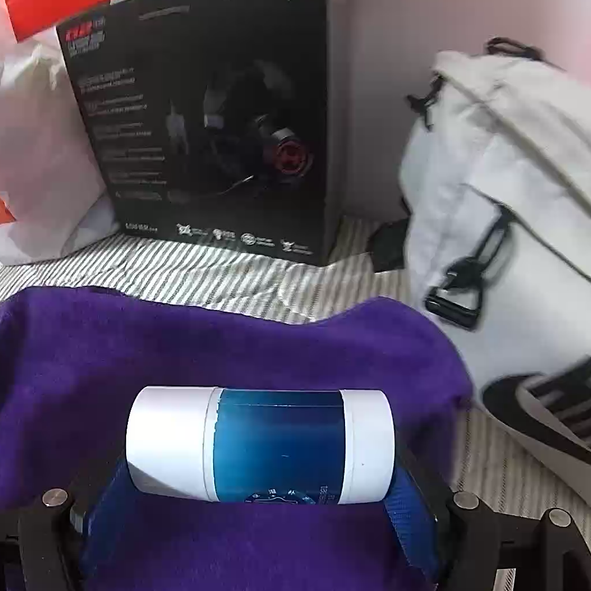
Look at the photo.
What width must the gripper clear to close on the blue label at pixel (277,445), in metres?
about 0.035 metres

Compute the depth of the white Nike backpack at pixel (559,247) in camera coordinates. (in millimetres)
about 116 millimetres

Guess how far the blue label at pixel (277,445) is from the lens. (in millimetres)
about 89 millimetres

